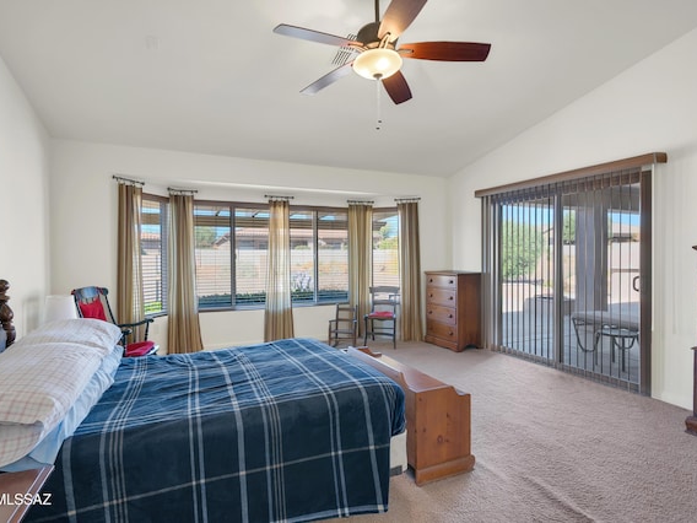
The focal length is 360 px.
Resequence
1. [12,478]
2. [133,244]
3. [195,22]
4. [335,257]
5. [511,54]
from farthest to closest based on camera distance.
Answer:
[335,257] > [133,244] > [511,54] > [195,22] > [12,478]

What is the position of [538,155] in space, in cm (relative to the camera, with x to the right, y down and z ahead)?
(222, -124, 428)

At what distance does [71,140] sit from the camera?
3.65 meters

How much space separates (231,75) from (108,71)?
0.93 m

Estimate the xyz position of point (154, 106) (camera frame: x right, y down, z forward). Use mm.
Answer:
(-1796, -1431, 3261)

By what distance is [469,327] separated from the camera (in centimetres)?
498

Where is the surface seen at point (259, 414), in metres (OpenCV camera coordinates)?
(-0.40, 0.68, 1.59)

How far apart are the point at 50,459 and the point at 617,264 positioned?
14.4 ft

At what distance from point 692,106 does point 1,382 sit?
4.75m

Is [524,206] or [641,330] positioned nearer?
[641,330]

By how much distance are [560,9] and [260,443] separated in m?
3.49

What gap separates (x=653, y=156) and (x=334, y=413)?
3455 millimetres

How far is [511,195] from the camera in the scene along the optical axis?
15.2 ft

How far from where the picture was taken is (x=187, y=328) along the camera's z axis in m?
4.41

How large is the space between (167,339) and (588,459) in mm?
4296

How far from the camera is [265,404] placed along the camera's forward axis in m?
1.64

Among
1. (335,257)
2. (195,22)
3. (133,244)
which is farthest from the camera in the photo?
(335,257)

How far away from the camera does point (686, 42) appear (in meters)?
3.07

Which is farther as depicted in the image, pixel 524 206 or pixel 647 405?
pixel 524 206

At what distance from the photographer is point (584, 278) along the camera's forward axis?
3.88 metres

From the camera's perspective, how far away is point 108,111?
325 cm

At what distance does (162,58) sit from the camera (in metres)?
2.71

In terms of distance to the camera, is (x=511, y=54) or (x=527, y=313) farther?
(x=527, y=313)
